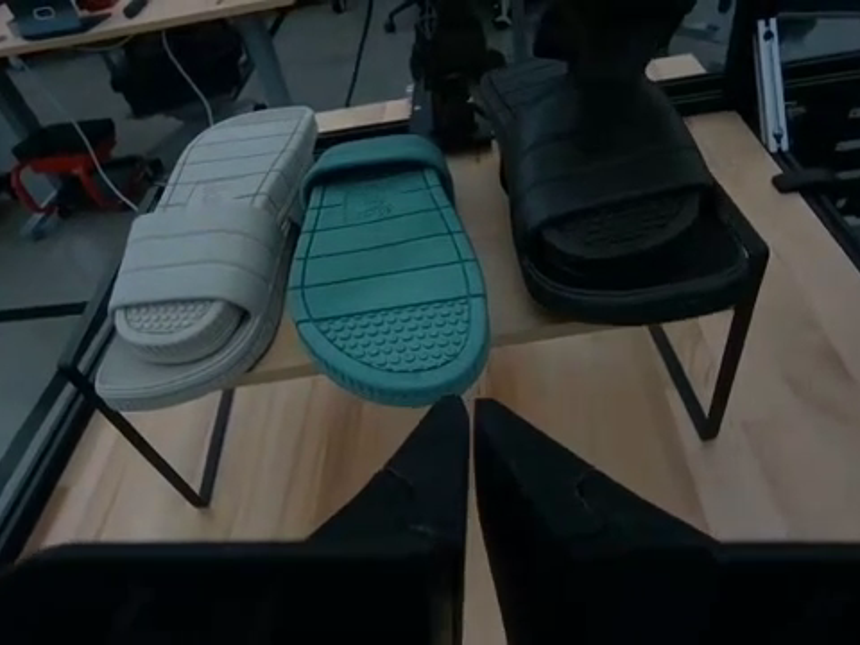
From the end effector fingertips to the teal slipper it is 20.8 cm.
